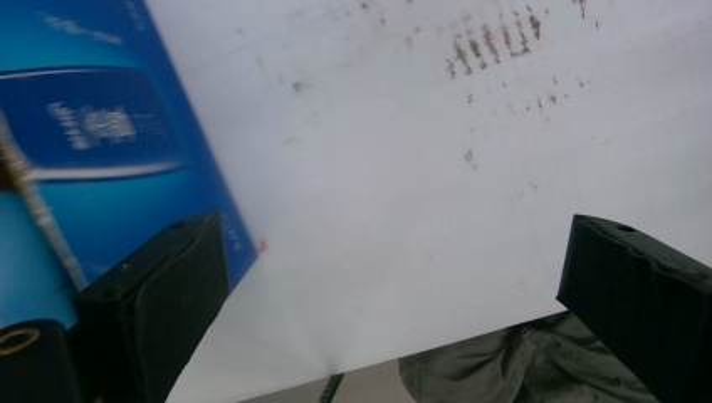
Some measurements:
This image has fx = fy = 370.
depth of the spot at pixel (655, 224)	0.302 meters
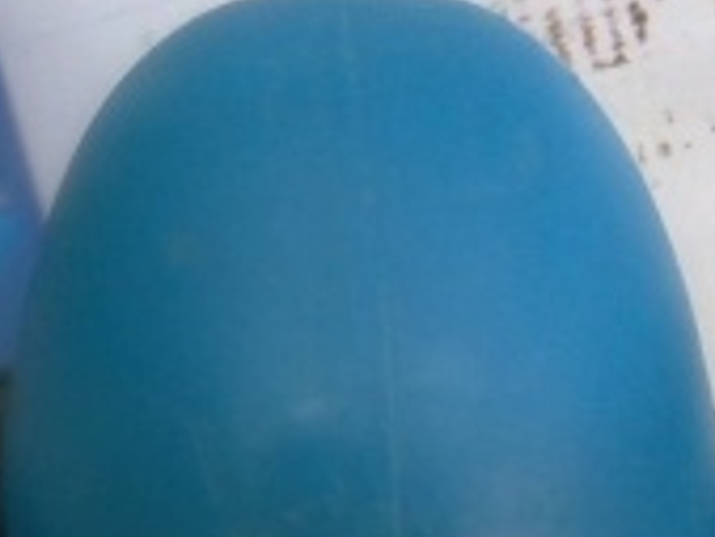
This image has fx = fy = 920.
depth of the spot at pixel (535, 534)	0.069 meters
